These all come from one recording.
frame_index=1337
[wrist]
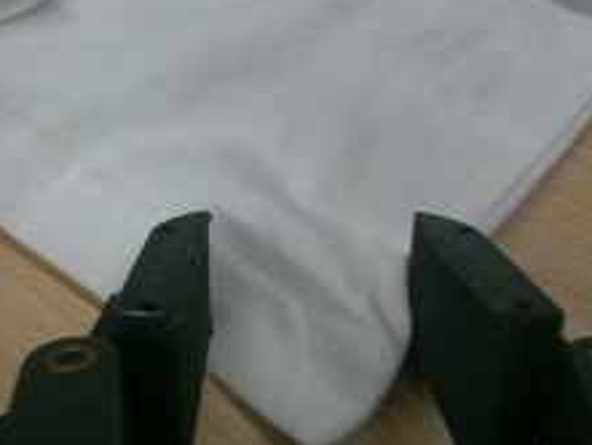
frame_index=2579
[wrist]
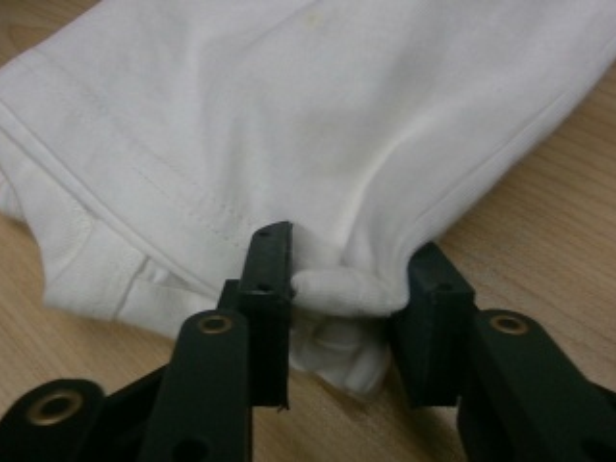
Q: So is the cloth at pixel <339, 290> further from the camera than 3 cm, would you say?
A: Yes
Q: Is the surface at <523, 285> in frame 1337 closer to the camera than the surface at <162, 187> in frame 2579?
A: Yes
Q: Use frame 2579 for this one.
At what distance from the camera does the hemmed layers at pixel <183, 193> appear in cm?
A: ~10.3 cm
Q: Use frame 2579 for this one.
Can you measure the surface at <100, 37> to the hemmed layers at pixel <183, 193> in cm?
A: ~8.4 cm
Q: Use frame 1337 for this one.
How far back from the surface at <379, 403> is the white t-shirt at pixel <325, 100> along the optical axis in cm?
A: ~2.2 cm
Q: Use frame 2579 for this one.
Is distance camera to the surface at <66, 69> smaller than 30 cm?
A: Yes
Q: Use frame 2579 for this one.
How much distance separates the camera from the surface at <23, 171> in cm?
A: ~10.8 cm
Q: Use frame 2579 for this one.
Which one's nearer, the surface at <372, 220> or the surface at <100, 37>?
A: The surface at <372, 220>
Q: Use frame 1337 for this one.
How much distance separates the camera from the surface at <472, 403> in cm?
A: ~7.2 cm
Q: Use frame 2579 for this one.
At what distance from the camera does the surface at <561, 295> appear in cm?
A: ~10.6 cm
